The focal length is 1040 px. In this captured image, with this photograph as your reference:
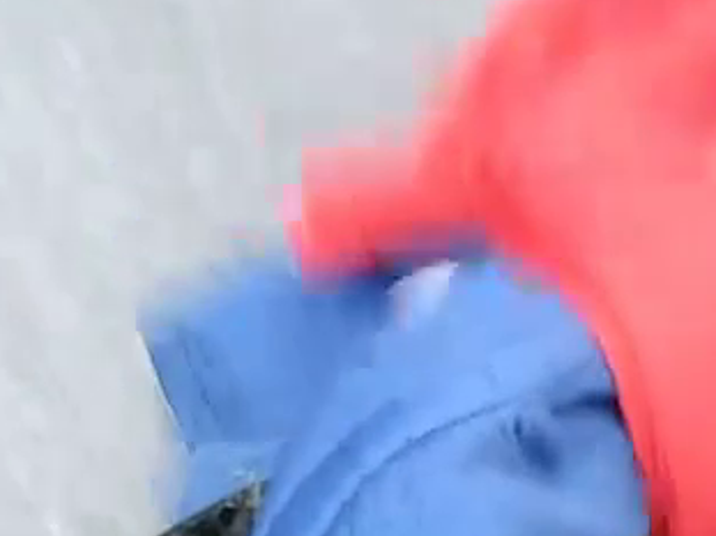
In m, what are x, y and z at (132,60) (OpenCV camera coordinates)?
(-0.065, -0.060, 0.303)

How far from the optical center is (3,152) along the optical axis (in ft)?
0.998

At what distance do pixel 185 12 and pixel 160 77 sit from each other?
0.066 feet

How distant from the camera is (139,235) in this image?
298mm

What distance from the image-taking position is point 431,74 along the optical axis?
291 millimetres

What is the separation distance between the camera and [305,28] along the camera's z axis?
29.8 cm

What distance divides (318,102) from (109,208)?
0.067 meters

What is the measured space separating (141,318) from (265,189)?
51 mm

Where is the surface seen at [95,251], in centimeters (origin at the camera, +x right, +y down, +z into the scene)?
(-7.5, -0.5, 29.9)

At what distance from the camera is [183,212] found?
297 mm

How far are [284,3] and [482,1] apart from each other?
56mm

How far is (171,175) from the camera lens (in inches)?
11.75

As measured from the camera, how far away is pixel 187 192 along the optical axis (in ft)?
0.976

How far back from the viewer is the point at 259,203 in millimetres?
295

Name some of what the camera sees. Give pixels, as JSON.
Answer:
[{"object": "bunched blue shirt", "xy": [433, 458]}]
